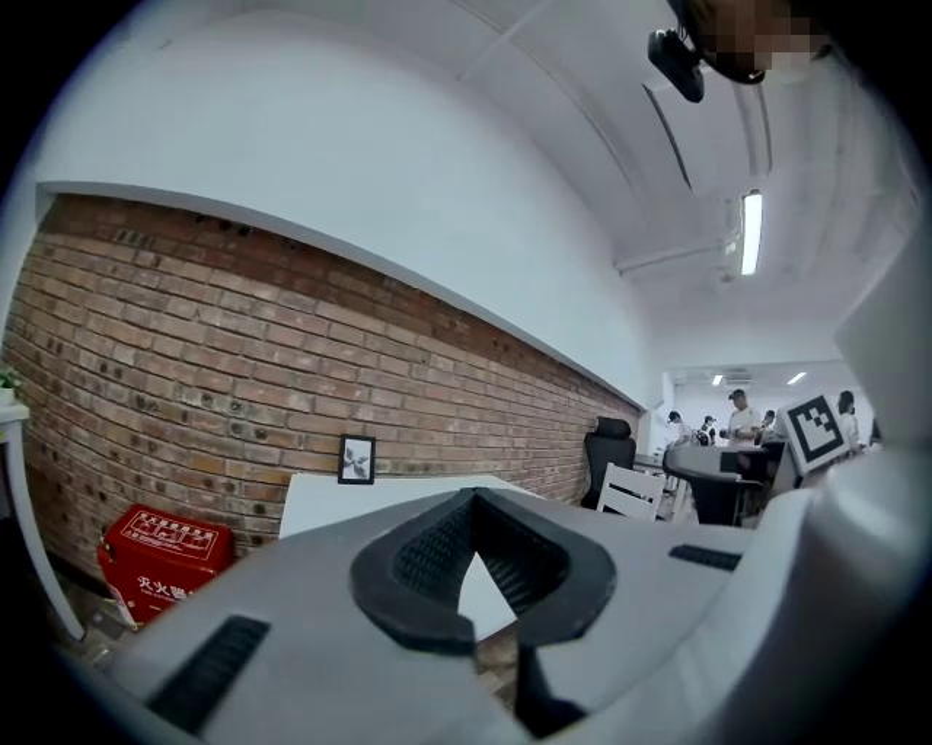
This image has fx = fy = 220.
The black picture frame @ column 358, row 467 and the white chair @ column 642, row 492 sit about 121.6 centimeters from each other.
